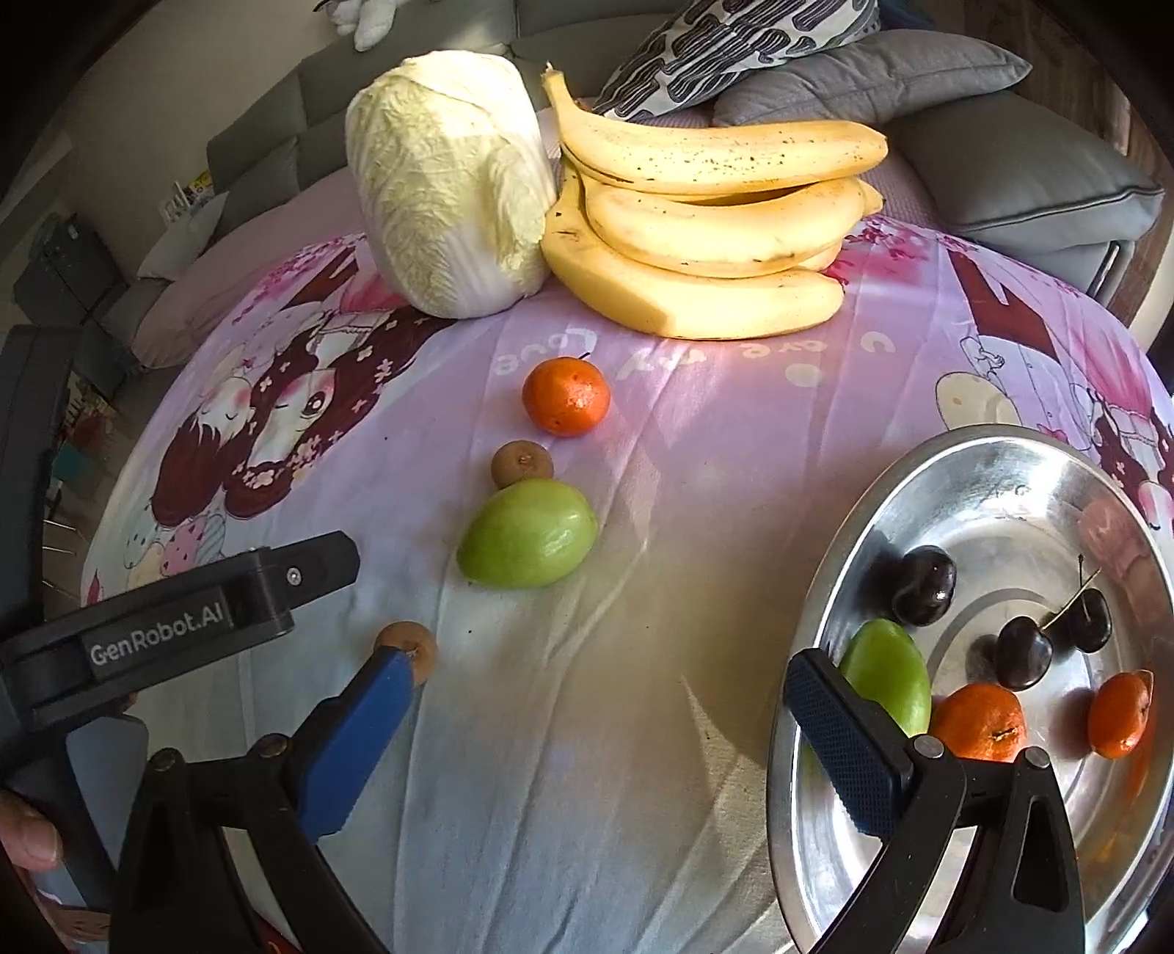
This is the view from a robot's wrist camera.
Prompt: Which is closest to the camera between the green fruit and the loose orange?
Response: green fruit

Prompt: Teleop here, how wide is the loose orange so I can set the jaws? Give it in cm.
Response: 3.7

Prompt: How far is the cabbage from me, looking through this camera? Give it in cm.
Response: 15.7

